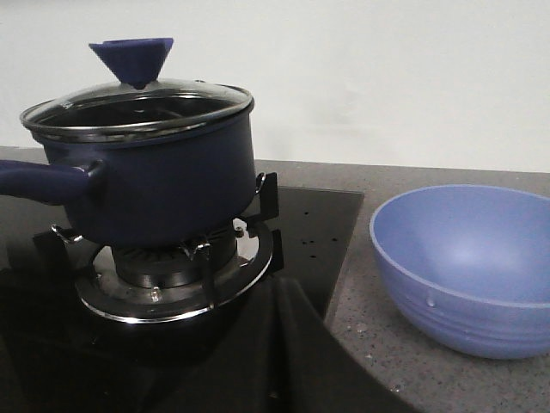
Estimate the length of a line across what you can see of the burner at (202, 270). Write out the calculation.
True size ≈ 16.2 cm
Endpoints: (79, 296), (270, 256)
Size in pixels = sqrt((270 - 79)^2 + (296 - 256)^2) = 195 px
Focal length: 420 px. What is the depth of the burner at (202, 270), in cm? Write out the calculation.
Depth = focal length * true size / size in pixels = 420 * 16.2 / 195 = 34.9 cm
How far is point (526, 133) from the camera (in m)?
0.528
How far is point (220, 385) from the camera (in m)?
0.068
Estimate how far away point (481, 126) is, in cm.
53.8
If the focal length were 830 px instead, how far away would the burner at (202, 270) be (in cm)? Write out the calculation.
Depth = focal length * true size / size in pixels = 830 * 16.2 / 195 = 69.0 cm
